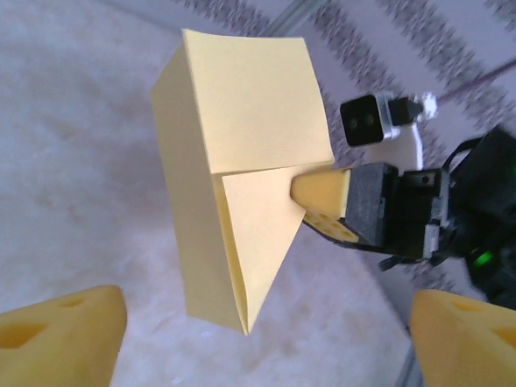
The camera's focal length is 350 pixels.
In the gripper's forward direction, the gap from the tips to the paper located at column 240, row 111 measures 6 inches.
